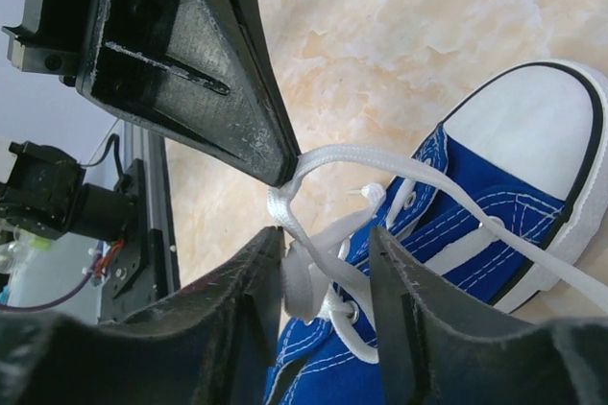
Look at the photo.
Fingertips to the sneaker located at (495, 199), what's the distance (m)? roughly 0.066 m
